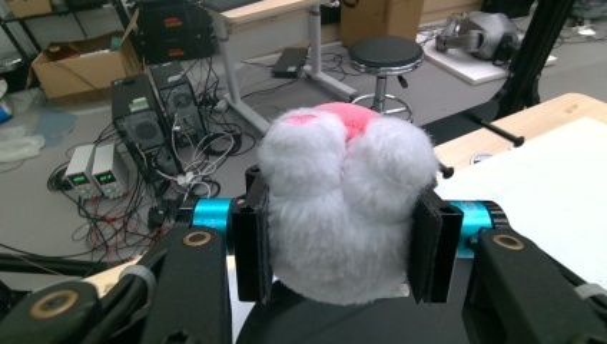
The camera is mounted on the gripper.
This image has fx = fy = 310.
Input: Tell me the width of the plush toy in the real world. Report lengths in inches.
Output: 1.6
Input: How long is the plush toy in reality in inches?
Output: 2.4
